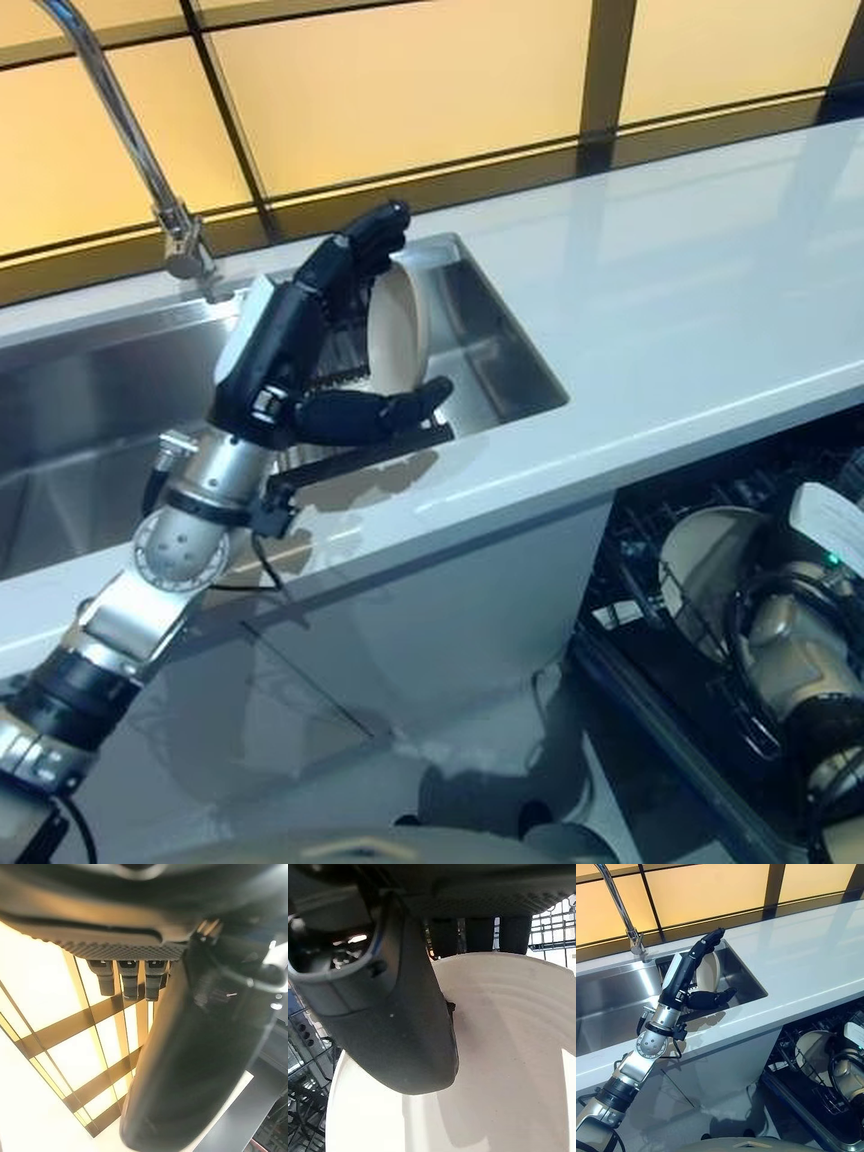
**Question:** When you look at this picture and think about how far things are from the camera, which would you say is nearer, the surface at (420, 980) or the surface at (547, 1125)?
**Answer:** the surface at (420, 980)

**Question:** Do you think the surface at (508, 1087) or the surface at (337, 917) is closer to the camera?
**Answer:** the surface at (337, 917)

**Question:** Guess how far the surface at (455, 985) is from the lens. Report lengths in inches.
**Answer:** ~4.5 inches

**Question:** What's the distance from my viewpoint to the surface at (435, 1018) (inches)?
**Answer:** ~3.1 inches

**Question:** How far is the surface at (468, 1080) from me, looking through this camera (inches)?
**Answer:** ~5.3 inches

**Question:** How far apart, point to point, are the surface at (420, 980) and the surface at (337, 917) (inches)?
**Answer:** ~1.0 inches

